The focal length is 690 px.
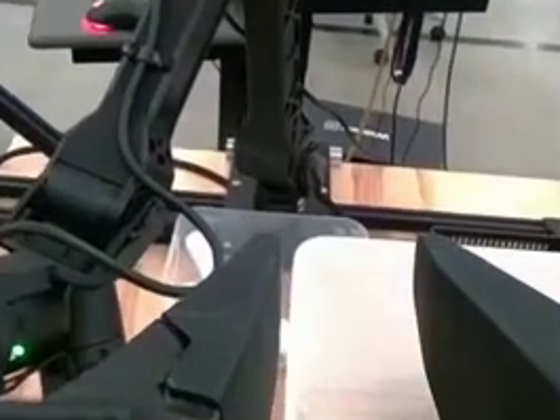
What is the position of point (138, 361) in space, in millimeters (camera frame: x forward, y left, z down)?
(68, 14, 14)

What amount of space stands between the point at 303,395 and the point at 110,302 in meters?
0.21

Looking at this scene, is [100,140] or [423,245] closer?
[423,245]

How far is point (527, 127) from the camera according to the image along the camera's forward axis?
8.308ft

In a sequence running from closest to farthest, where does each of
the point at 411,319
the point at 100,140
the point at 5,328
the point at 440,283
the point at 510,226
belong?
the point at 440,283, the point at 5,328, the point at 100,140, the point at 411,319, the point at 510,226

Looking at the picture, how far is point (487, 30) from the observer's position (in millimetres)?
3120

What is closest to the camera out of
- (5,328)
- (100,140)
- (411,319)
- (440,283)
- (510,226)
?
(440,283)

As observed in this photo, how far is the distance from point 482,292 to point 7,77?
2.71 metres

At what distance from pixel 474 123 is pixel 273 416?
2095 millimetres

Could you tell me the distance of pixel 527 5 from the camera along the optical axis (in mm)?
3384

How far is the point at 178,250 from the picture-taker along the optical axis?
0.73 m

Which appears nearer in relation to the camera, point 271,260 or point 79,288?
point 271,260

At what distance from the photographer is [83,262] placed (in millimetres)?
420

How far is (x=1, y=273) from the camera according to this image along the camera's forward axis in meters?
0.38

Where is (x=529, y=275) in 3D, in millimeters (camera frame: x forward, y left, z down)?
(513, -185, 48)

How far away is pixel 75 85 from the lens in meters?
2.54

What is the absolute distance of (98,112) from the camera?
0.44 m

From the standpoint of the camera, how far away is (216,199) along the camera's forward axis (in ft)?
2.72

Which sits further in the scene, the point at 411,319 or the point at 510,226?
the point at 510,226

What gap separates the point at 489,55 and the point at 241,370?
309.1cm

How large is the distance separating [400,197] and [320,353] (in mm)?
363

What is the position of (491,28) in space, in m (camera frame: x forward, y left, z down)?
(3.143, -0.993, -0.854)

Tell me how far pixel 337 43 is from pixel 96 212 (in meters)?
2.55
